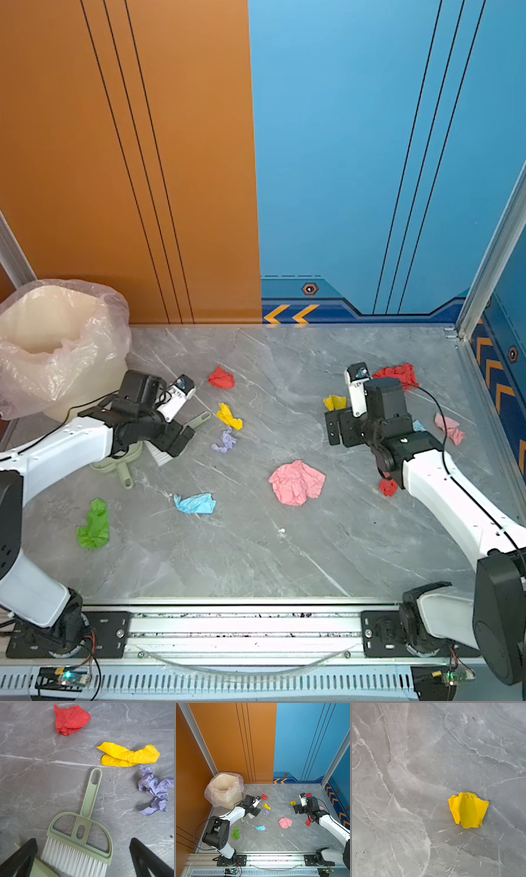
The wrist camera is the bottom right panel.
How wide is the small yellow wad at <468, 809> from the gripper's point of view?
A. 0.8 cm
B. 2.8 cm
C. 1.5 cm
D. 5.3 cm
D
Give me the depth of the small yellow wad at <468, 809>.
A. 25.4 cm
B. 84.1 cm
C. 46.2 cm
A
